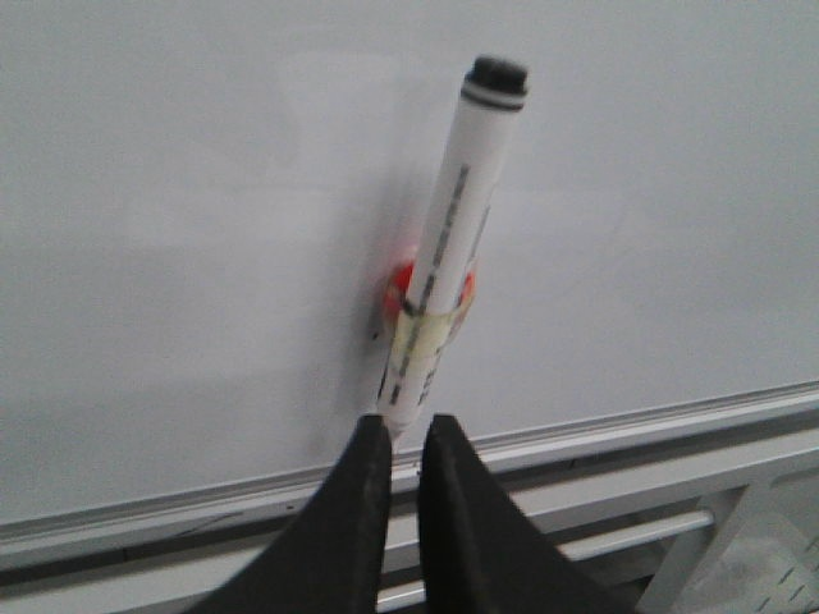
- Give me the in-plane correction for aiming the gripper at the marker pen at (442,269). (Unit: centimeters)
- 1.0 cm to the right; 1.7 cm up
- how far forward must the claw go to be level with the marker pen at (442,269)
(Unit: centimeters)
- roughly 5.9 cm
